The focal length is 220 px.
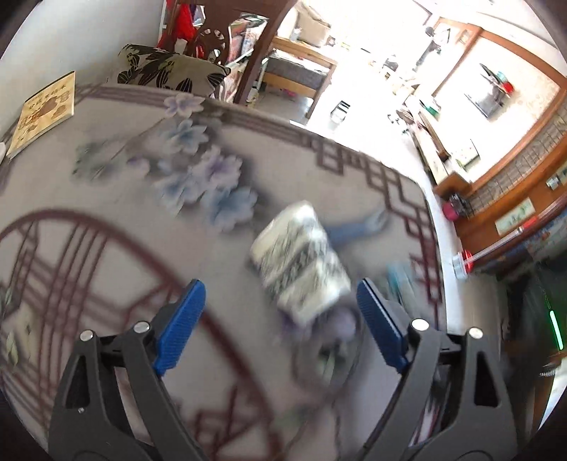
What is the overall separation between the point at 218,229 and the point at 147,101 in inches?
9.74

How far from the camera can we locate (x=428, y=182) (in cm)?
203.3

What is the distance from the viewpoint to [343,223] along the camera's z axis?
249mm

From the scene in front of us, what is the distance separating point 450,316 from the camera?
1232 millimetres

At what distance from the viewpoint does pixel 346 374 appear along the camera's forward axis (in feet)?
0.536

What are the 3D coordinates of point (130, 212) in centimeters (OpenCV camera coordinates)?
(-14.5, -0.9, 17.3)

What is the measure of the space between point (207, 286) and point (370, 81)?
4.507 m

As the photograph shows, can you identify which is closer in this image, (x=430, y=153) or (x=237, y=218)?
(x=237, y=218)

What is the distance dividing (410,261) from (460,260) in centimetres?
190.4

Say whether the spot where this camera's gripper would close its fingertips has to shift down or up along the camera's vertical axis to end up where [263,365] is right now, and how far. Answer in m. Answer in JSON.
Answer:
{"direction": "down", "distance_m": 0.081}

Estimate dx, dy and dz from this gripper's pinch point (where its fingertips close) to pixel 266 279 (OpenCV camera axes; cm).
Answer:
(-1.2, 1.3, 4.8)

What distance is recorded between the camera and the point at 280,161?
0.265 metres

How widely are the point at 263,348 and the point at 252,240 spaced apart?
0.098 m

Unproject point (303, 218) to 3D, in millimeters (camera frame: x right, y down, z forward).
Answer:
(18, -3, 182)

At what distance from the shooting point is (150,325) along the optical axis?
7.0 centimetres

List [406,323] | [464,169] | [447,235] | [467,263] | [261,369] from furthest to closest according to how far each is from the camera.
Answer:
[464,169], [447,235], [467,263], [261,369], [406,323]

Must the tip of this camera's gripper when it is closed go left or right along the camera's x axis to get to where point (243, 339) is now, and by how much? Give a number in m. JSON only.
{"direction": "left", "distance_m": 0.031}

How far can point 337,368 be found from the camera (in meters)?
0.165

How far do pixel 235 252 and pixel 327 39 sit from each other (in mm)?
3394

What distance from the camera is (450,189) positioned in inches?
73.13

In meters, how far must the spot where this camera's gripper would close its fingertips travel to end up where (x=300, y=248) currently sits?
0.044

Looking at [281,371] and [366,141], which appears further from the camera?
[366,141]

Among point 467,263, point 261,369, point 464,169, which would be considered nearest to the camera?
point 261,369

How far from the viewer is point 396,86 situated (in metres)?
3.191

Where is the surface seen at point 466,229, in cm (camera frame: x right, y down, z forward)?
(192.8, 7.6, 167.6)

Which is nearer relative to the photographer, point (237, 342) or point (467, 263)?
point (237, 342)

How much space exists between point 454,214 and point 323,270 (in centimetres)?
235.9
